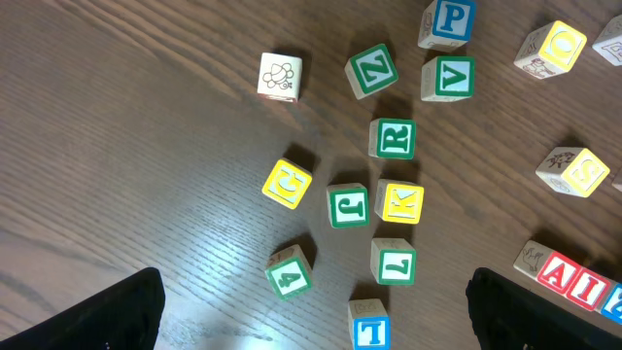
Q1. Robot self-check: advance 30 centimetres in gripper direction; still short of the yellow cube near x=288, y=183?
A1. No

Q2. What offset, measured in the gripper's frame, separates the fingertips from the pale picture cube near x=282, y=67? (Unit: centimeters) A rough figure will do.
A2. Left 2 centimetres, up 4 centimetres and forward 18 centimetres

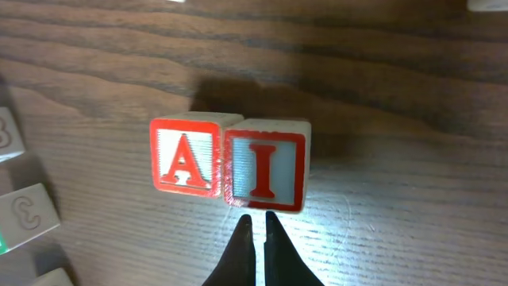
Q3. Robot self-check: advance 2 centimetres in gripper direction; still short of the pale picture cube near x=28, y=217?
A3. Yes

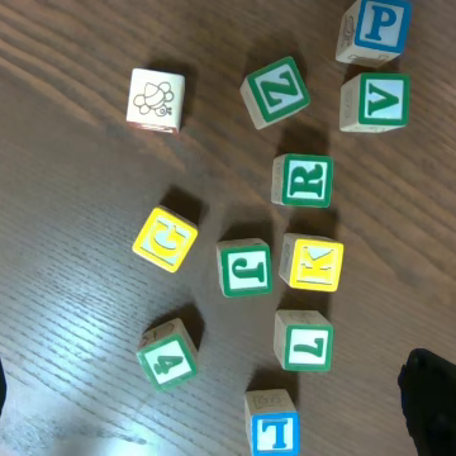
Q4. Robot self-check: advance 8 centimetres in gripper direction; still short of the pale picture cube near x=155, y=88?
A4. Yes

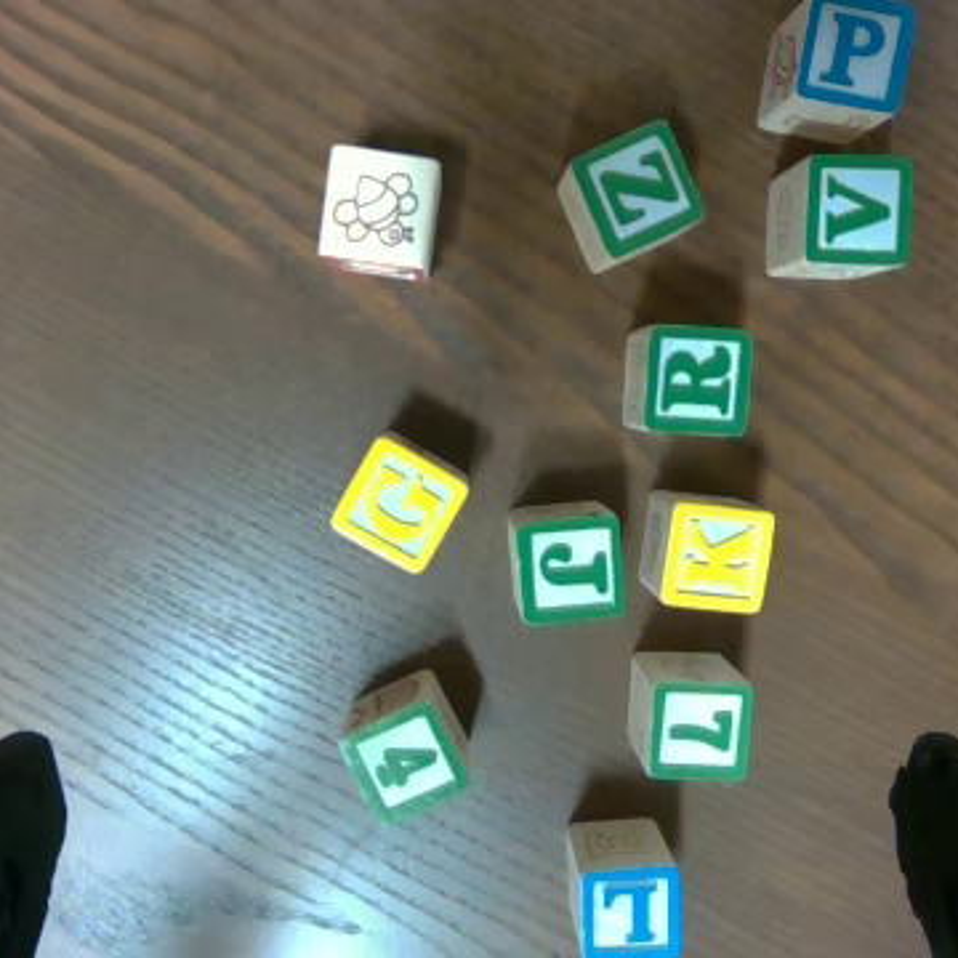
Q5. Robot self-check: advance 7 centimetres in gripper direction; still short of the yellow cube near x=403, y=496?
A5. Yes

